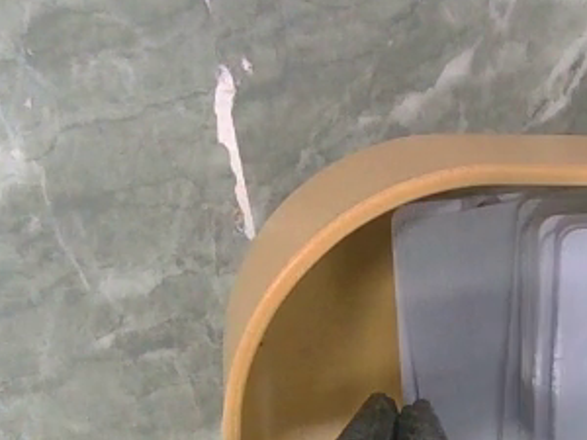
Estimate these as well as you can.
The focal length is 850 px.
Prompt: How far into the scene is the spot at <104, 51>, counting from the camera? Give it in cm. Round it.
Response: 15 cm.

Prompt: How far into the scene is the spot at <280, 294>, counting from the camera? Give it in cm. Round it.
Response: 11 cm.

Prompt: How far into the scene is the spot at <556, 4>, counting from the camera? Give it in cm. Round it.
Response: 15 cm.

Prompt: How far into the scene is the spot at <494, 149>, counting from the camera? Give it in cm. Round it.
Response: 13 cm.

